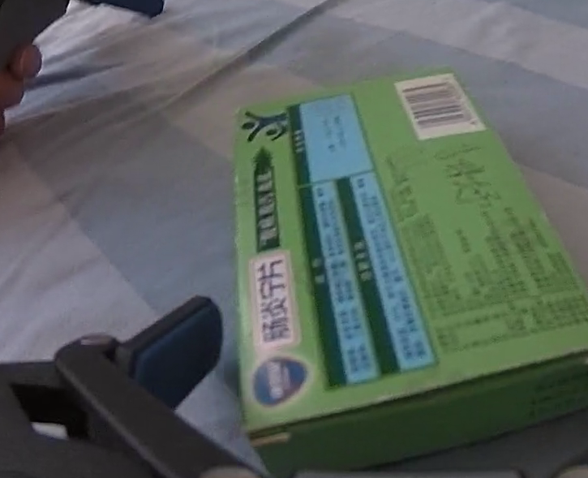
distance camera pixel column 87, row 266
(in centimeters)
The depth is 18.9 centimeters.
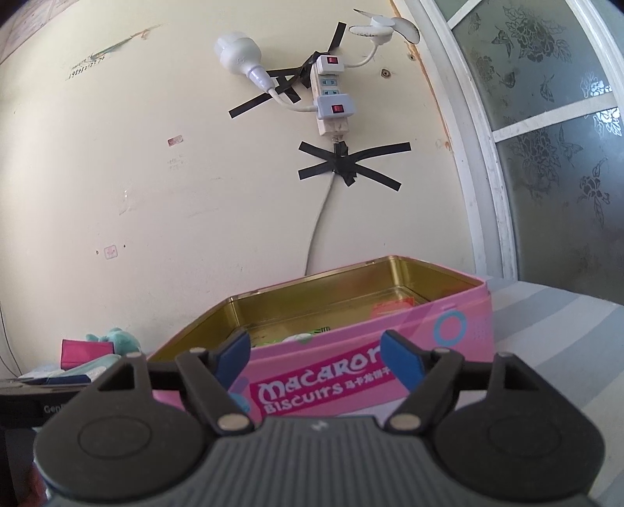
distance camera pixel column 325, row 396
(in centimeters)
The depth is 19.1 centimeters.
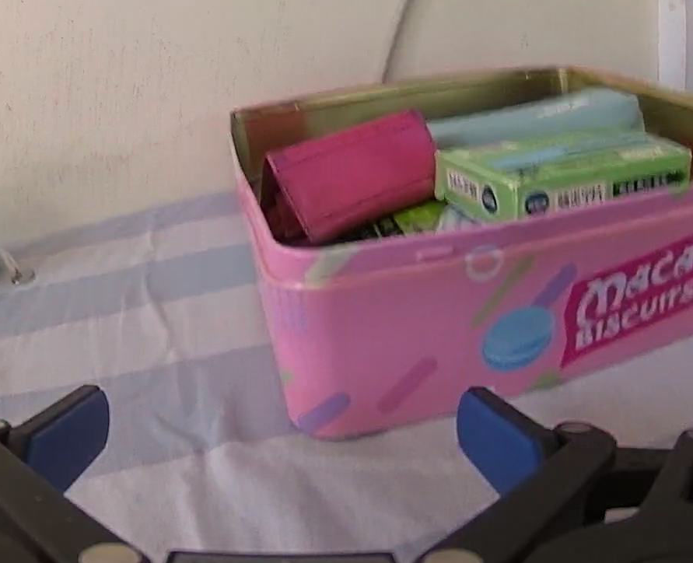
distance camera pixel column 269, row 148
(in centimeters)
The depth is 42.2 centimeters.
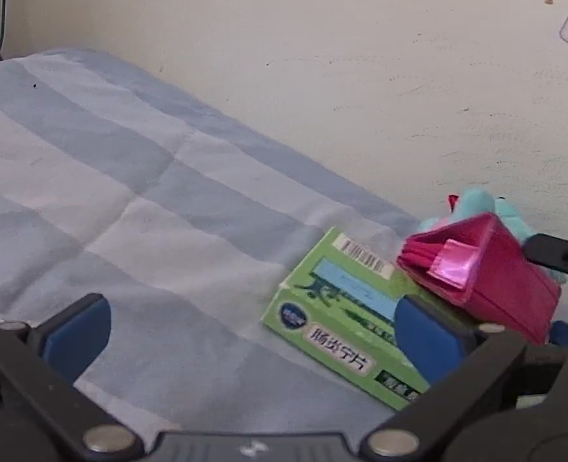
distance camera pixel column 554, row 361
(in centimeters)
The depth is 8.3 centimeters.
